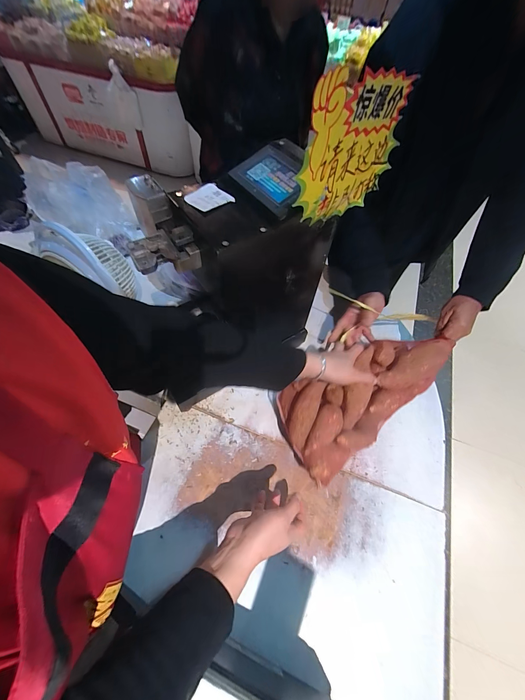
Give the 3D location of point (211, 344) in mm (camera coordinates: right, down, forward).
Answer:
(-66, -8, 349)

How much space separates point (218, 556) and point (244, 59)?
109.9 centimetres

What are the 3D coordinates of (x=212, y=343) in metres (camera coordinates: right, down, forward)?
(-0.064, -0.009, 0.349)

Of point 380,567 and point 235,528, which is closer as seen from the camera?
point 235,528

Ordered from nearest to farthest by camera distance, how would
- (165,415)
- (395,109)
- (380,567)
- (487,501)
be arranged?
1. (395,109)
2. (380,567)
3. (165,415)
4. (487,501)

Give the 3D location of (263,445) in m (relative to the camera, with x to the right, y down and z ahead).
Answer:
(0.001, 0.207, 0.594)

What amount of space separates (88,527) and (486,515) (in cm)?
174.5

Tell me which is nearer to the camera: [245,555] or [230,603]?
[230,603]

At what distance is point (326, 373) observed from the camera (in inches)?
18.74

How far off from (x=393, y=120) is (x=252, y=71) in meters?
0.685

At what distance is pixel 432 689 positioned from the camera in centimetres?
41.2

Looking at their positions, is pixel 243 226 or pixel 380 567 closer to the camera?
pixel 243 226

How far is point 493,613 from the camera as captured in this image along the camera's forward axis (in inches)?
42.92

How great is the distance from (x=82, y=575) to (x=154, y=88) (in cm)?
292.8

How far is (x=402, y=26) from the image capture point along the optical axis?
1.445 ft

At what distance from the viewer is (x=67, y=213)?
2.689 feet

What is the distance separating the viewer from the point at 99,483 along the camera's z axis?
9.40 inches

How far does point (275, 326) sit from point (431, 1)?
593mm

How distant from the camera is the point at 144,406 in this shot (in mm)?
983

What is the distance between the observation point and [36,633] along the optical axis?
16.7cm

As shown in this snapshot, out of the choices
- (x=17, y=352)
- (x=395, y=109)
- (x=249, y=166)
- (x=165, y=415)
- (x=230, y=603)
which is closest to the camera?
(x=17, y=352)

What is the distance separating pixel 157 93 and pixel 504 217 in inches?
100.97

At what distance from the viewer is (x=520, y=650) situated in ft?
3.255
